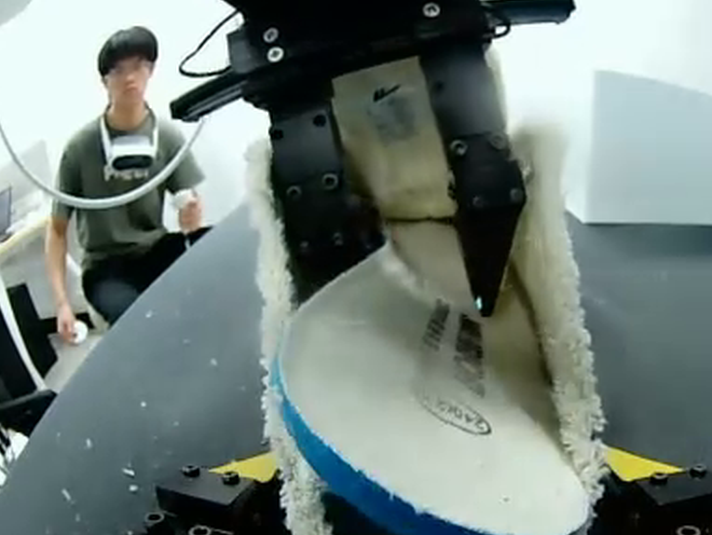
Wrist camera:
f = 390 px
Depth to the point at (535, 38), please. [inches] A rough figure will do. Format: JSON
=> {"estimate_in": 46}
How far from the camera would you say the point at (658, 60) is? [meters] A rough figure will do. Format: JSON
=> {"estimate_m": 1.07}
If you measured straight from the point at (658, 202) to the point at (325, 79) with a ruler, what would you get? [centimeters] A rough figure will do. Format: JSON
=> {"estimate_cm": 33}
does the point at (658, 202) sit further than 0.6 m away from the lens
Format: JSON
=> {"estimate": false}
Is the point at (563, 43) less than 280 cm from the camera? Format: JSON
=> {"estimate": true}
